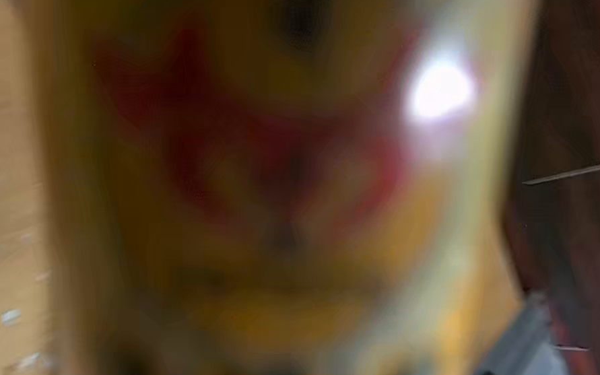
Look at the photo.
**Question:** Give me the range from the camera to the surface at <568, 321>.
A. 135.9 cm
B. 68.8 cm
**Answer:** B

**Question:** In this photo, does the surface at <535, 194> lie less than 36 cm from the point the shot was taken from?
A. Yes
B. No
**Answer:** B

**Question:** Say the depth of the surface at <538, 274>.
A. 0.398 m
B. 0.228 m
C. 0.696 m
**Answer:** C

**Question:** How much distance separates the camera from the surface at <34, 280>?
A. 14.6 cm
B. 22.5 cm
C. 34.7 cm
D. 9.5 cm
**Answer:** B

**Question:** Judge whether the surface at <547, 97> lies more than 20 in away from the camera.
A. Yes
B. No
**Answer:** A

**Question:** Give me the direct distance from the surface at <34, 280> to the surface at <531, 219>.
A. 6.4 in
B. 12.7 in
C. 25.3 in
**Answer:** C

